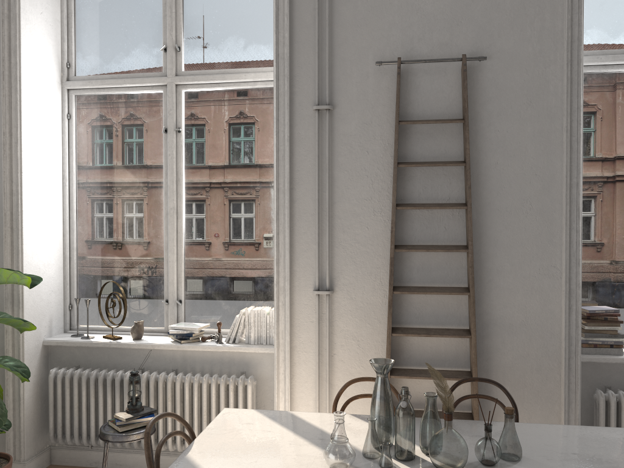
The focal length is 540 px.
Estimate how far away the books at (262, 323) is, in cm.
388.6
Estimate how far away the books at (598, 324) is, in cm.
351.9
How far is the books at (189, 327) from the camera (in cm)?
394.2
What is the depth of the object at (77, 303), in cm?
409.3
